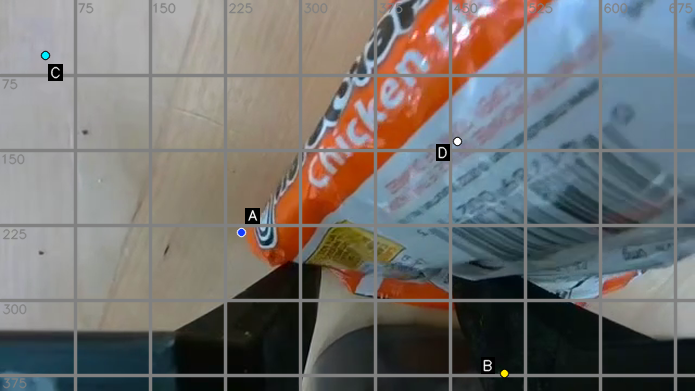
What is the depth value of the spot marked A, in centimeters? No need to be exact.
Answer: ~10 cm.
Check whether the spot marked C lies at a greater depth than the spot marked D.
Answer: Yes.
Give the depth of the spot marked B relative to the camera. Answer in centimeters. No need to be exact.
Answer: ~7 cm.
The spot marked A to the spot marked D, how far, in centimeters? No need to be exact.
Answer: ~7 cm.
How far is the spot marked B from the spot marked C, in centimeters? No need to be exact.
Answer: ~12 cm.
